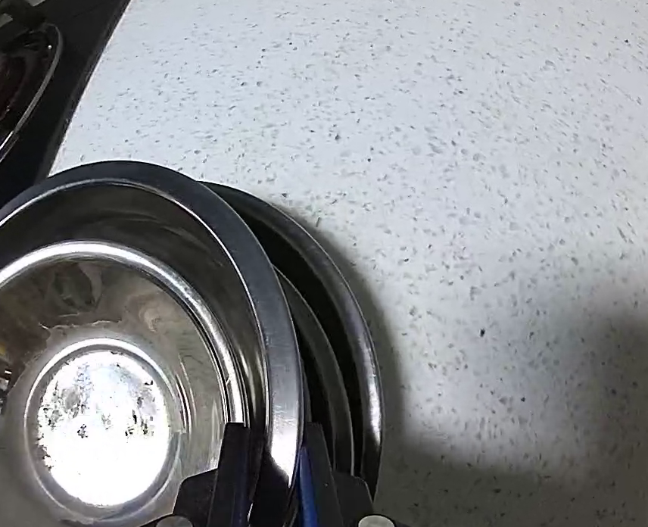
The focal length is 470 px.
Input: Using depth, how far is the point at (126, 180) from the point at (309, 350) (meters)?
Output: Estimated: 0.087 m.
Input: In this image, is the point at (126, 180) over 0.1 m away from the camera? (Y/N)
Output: Y
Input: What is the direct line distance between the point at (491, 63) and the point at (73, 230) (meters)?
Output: roughly 0.201 m
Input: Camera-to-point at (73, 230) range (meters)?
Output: The point at (73, 230) sits about 0.161 m away.
